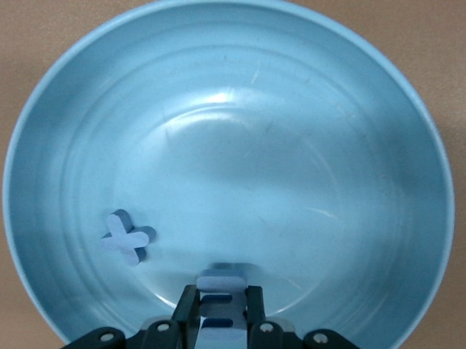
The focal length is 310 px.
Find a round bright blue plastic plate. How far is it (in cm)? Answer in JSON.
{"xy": [251, 131], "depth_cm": 14.7}
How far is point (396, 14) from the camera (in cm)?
13.4
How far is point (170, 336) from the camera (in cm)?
11.2
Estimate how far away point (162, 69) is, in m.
0.137
